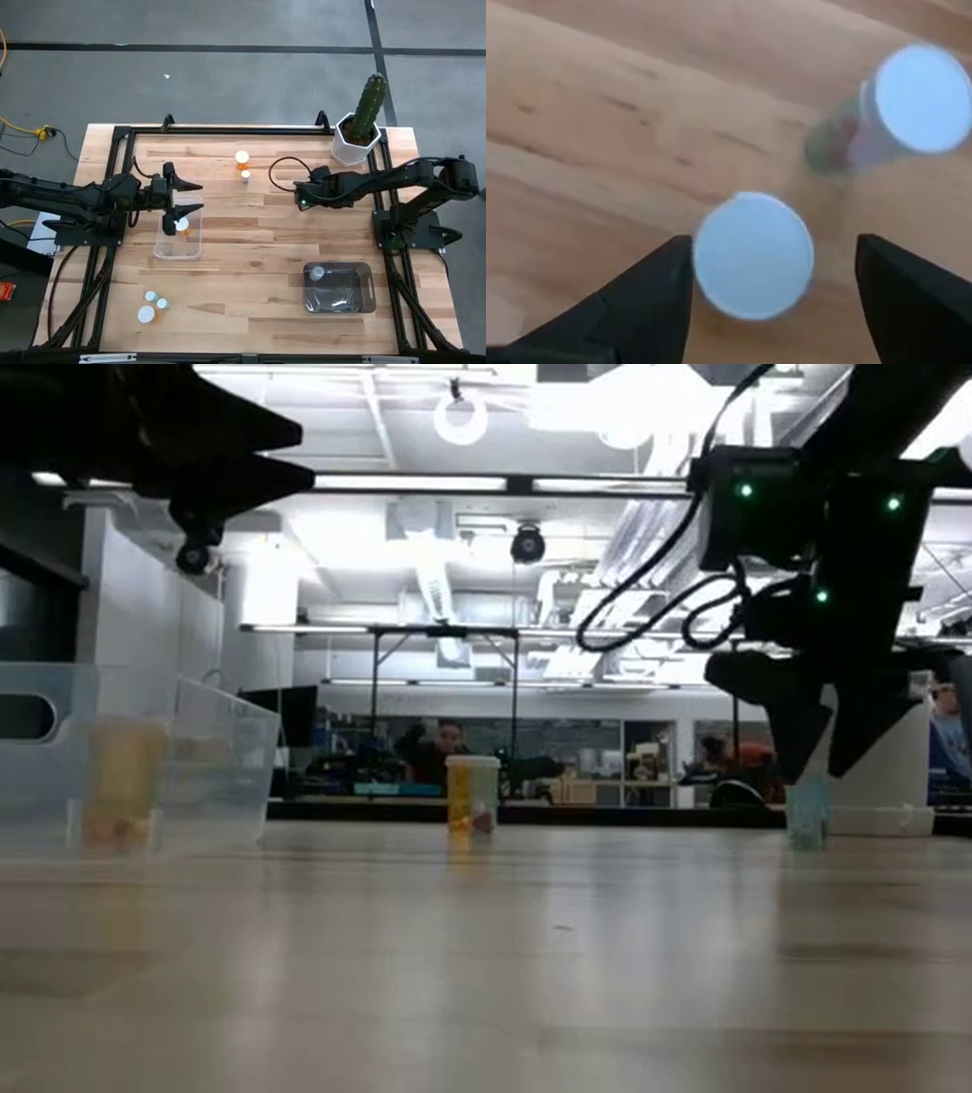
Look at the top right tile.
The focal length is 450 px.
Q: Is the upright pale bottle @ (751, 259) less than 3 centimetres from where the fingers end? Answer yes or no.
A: yes
